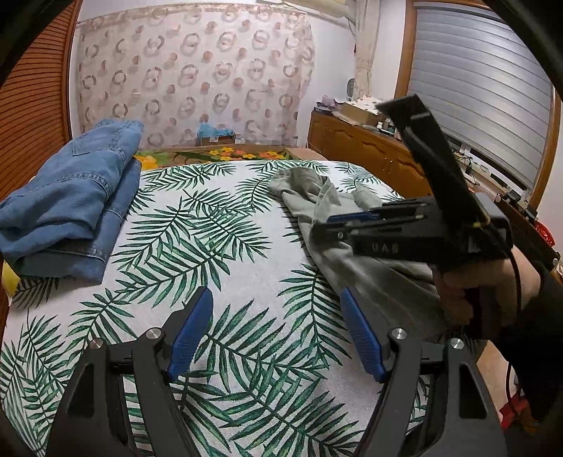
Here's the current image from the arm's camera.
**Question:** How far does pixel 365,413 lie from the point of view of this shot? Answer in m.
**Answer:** 0.106

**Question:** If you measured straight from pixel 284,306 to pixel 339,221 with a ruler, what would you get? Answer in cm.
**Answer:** 9.3

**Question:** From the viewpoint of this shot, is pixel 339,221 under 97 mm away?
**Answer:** no

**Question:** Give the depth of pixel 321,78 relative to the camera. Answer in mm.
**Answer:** 1807

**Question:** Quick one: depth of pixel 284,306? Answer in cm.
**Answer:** 17.7

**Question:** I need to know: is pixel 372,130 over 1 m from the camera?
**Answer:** yes

